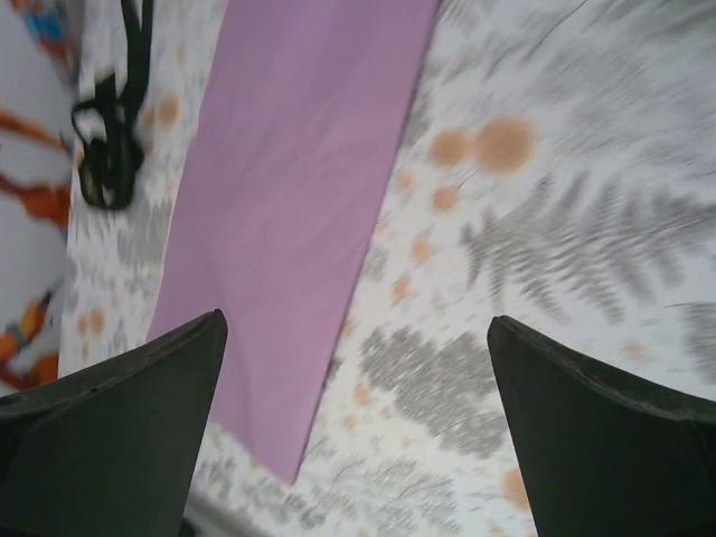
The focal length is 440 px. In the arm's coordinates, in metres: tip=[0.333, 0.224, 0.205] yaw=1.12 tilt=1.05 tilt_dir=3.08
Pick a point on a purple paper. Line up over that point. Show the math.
Purple paper: pixel (311, 81)
Spot straight below the gripper: (509, 307)
Error right in the picture ~ -0.173 m
Error up in the picture ~ 0.205 m
Picture right, in the arm's axes = (cos(yaw), sin(yaw)) = (cos(1.12), sin(1.12)) = (0.436, 0.900)
Picture up, in the arm's axes = (-sin(yaw), cos(yaw)) = (-0.900, 0.436)
Move = error right * picture right + error up * picture up = -0.173 * (0.436, 0.900) + 0.205 * (-0.900, 0.436) = (-0.260, -0.066) m
New position = tip + move = (0.333, 0.224) + (-0.260, -0.066) = (0.073, 0.158) m
Distance to move = sqrt((-0.260)**2 + (-0.066)**2) = 0.268 m
Lined up already (within 0.02 m)? 0.268 >= 0.02, so no
